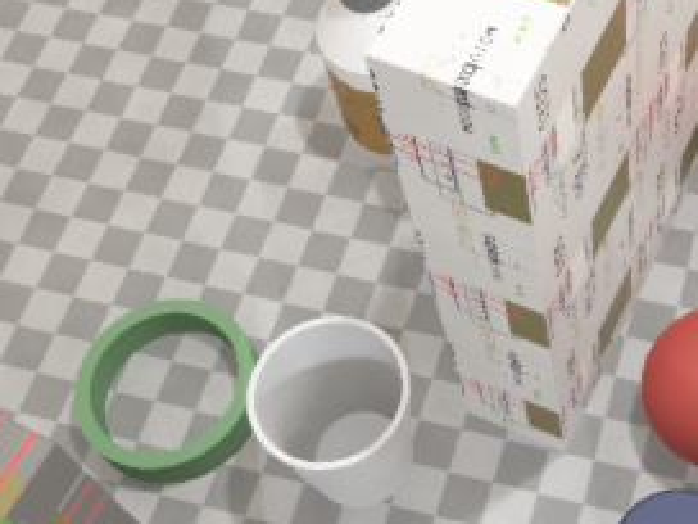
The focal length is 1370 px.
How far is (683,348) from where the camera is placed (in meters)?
0.625

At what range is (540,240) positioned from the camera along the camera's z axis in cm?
49.8

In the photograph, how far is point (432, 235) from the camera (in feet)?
1.749

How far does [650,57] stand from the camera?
0.553 meters

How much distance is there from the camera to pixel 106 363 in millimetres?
739

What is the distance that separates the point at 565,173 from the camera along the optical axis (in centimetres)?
49.8

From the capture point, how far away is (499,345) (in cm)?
60.0

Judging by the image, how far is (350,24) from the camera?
69.2 centimetres
